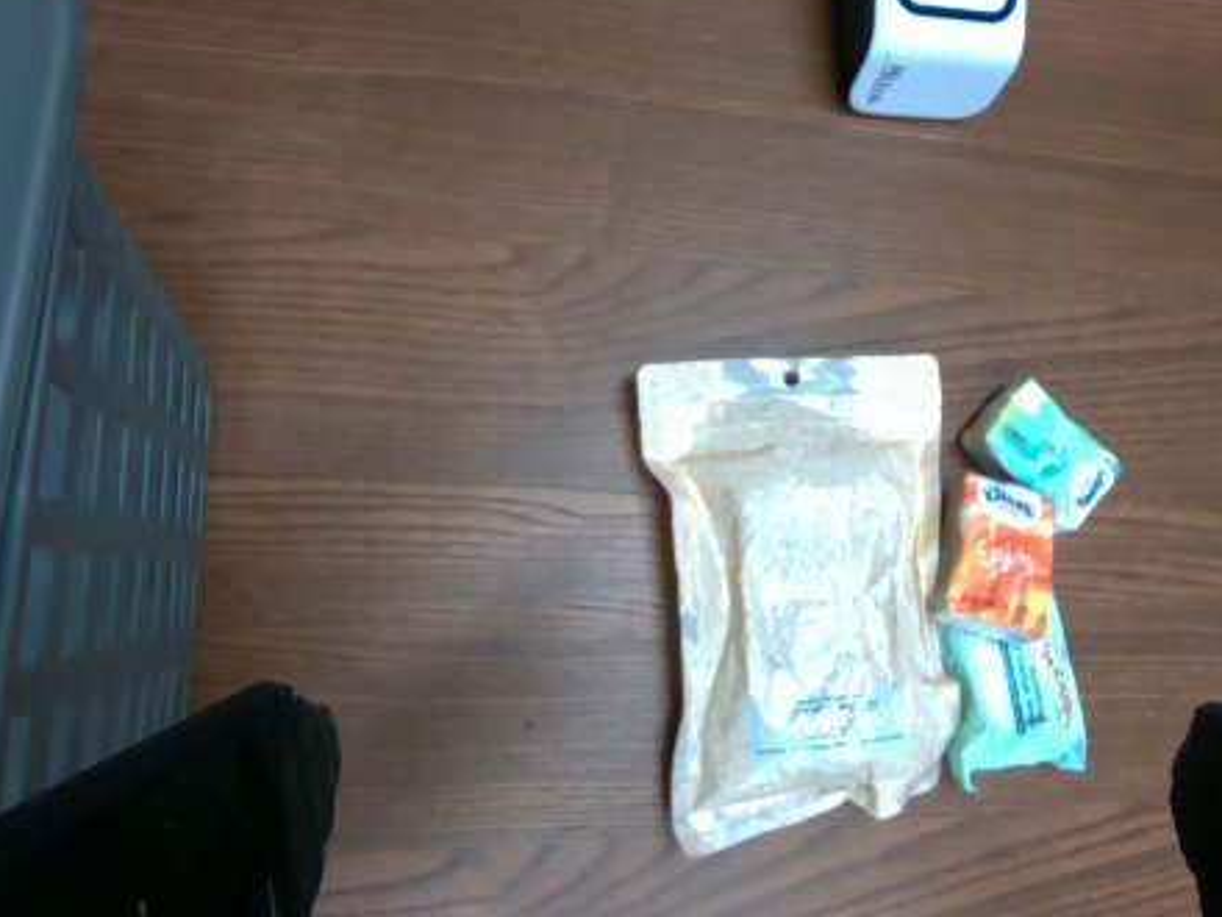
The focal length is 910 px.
<question>Does the small orange carton at (1003,543) fall inside the left half of the frame?</question>
<answer>no</answer>
<question>Taking max over x of the image's centre point and the small orange carton at (1003,543), which would be picked, the centre or the object?</question>
<answer>the object</answer>
